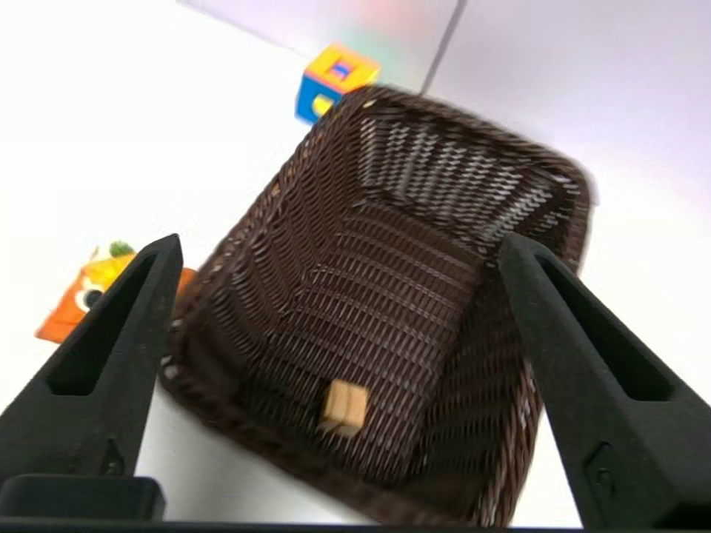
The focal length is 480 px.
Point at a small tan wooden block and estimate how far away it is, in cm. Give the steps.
Position in the image: (344, 406)
Edges: (338, 433), (352, 383)
Apparent span = √((352 − 338)² + (433 − 383)²) = 52 px
True span ≈ 3.6 cm
Depth = focal length × true span ÷ apparent span = 480 × 3.6 ÷ 52 = 33.2 cm
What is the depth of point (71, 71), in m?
0.516
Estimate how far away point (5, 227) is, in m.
0.396
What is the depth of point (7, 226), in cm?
39.7
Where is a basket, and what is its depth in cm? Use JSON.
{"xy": [344, 289], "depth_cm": 40.8}
